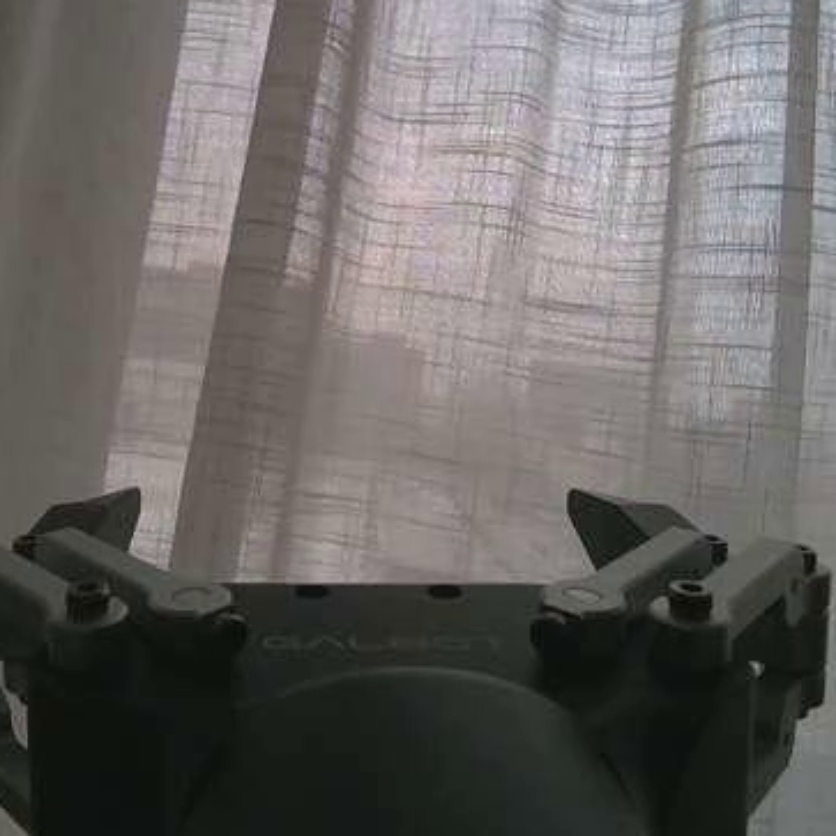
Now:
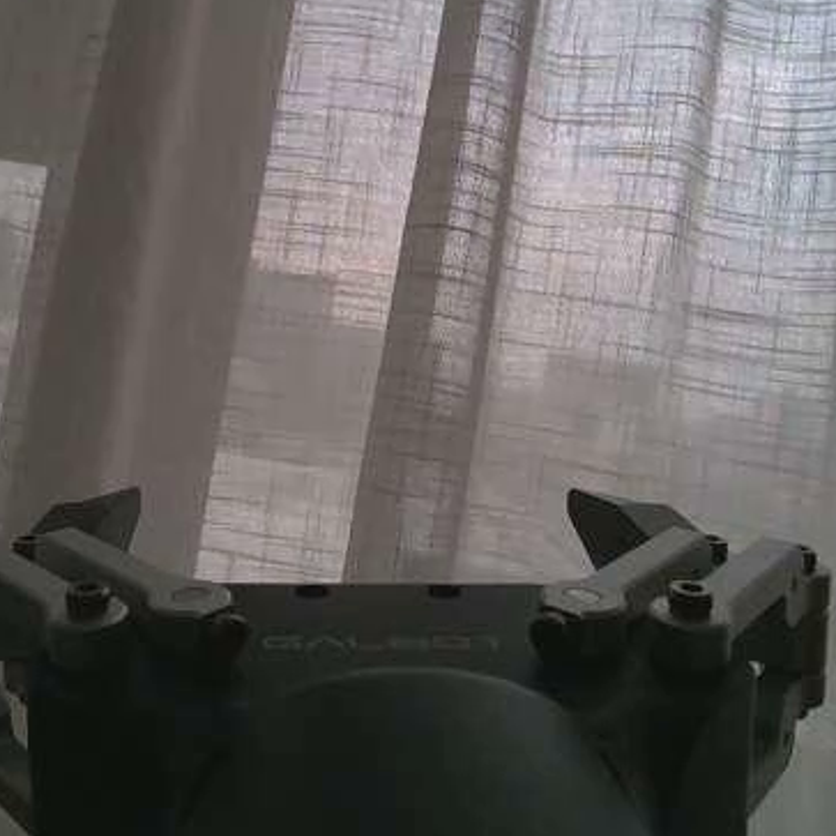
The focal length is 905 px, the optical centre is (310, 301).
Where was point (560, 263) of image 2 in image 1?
[403, 258]
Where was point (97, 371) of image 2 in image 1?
out of view
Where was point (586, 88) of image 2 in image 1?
[429, 88]
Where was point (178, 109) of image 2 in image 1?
[29, 113]
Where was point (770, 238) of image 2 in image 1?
[605, 231]
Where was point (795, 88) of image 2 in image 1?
[629, 87]
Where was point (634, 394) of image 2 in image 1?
[470, 384]
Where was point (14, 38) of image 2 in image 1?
out of view
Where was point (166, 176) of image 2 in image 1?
[17, 178]
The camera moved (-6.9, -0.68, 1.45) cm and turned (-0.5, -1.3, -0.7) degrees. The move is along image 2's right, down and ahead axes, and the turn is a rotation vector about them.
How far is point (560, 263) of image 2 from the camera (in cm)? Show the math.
Same point in image 1: (403, 258)
Lens distortion: small
Corrected for the turn = (403, 258) rotated by (0.5, 1.3, 0.7) degrees = (424, 251)
Shift in x = 424 − 560 = -136 px
Pixels from centre = 424 − 310 = 114 px
Depth = (focal length × move right − pixels from centre × move ahead) / shift = (905 × (-6.9) − 114 × 1.45) / (-136) = (-6244.5 − 165.3) / (-136) = -6409.8 / (-136) = 47.1 cm
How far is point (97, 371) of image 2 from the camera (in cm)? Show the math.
Same point in image 1: out of view, so can't triangulate
Estimated depth ≈ 44.5 cm
